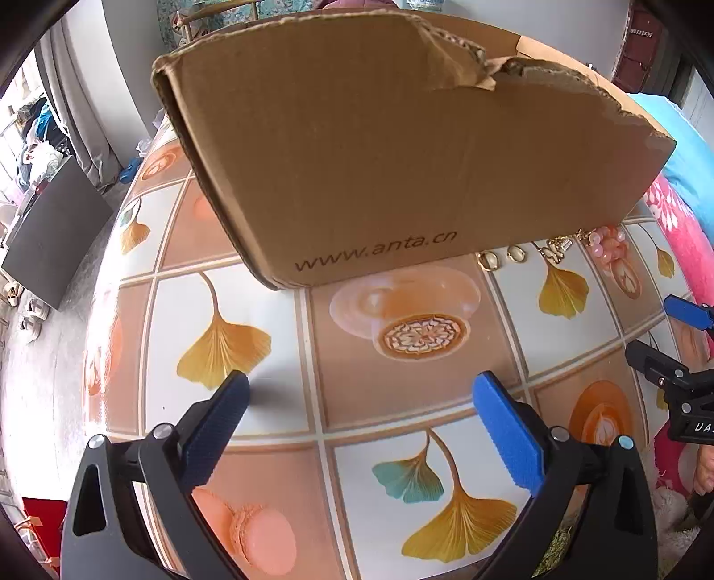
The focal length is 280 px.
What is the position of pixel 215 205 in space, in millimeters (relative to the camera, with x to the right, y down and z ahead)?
(-45, -30, 76)

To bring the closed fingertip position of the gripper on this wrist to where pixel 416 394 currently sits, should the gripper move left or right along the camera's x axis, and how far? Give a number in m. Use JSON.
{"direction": "right", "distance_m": 0.026}

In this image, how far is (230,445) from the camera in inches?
3.95

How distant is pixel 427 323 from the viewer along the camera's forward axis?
5.01 inches

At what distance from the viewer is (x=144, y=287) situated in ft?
0.449

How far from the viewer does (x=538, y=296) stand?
133 mm

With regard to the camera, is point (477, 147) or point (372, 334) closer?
point (477, 147)

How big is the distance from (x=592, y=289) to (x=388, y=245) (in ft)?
0.482

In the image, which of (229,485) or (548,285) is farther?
(548,285)

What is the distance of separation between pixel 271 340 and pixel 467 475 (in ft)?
0.358

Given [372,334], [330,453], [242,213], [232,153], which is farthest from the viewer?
[372,334]

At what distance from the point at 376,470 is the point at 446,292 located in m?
0.091

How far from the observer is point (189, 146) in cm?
5.4

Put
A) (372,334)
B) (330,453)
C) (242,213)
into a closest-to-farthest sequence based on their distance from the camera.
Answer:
1. (242,213)
2. (330,453)
3. (372,334)

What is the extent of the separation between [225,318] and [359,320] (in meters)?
0.069

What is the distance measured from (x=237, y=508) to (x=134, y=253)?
180 millimetres

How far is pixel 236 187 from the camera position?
0.230 feet

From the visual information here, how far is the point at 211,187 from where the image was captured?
7.0cm

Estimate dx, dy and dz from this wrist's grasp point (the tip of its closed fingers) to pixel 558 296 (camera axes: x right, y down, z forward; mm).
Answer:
(121, -37, 2)

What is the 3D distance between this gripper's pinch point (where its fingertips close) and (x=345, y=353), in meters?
0.015

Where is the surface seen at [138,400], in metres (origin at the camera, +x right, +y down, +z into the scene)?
(-0.118, 0.054, 0.106)

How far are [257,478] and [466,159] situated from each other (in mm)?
149

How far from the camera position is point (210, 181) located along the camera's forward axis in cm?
6.8

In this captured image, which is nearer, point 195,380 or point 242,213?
point 242,213

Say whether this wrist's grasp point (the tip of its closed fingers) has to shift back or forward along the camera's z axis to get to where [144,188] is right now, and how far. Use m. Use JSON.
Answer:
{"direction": "forward", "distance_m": 0.055}

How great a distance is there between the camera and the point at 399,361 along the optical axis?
0.119 metres

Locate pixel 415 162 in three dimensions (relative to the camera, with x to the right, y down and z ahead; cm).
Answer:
(1.9, -4.4, 7.8)
